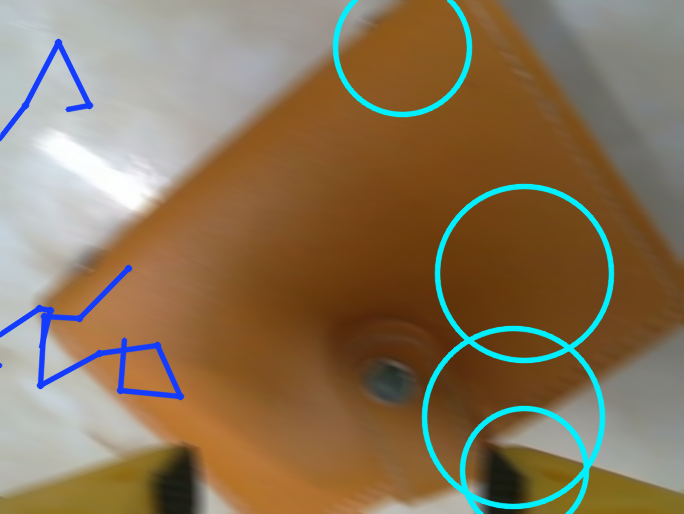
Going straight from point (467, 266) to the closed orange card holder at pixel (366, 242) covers 1.8 cm.
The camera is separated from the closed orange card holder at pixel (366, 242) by 9.8 cm.
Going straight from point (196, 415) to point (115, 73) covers 7.1 cm.
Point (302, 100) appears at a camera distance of 9.4 cm.
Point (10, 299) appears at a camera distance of 12.9 cm.
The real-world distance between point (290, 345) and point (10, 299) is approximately 7.2 cm.
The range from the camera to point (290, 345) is 10.6 cm.
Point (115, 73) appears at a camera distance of 11.0 cm.
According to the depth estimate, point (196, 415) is 11.5 cm from the camera.
